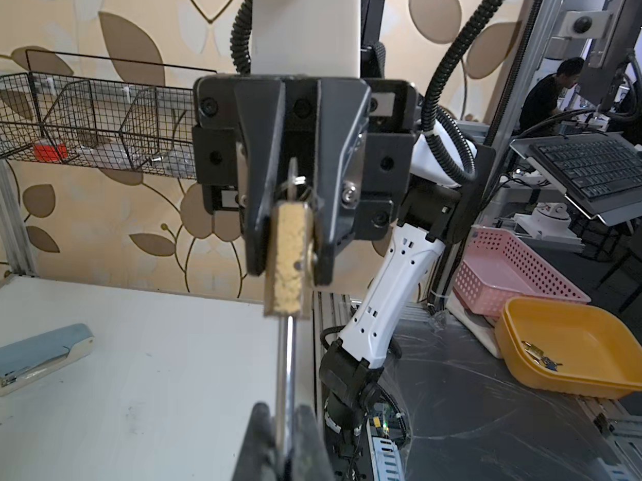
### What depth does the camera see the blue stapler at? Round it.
The depth is 53 centimetres.

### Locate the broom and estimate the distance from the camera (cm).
I don't see a broom.

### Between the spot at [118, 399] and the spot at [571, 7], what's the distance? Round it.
Straight line: 96 centimetres.

